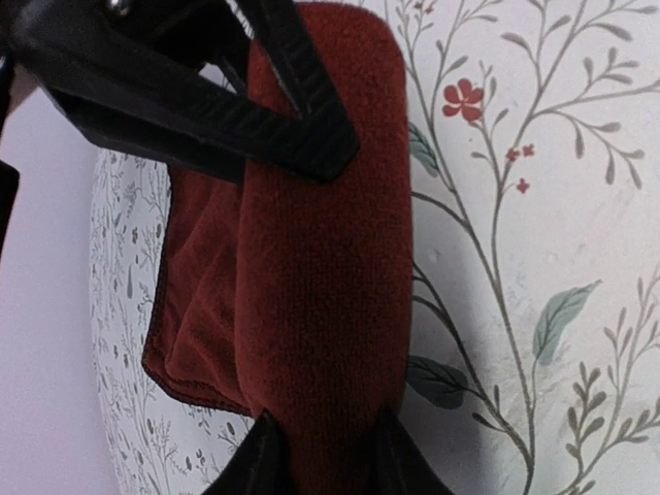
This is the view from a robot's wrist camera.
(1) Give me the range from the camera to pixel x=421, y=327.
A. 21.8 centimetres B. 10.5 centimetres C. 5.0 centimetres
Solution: B.
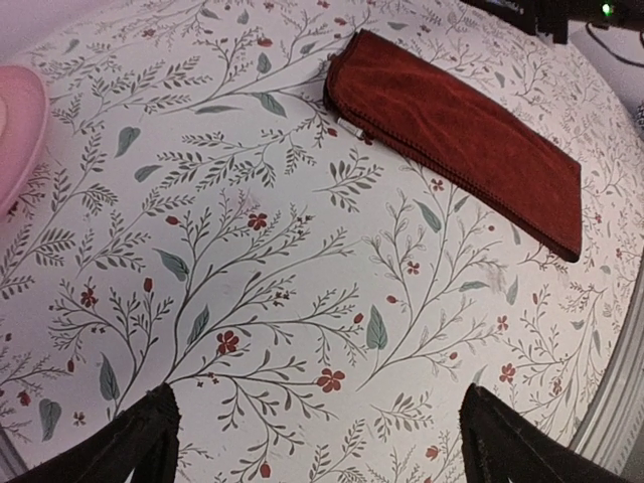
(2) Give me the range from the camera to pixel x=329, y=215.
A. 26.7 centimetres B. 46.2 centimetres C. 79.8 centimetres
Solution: A.
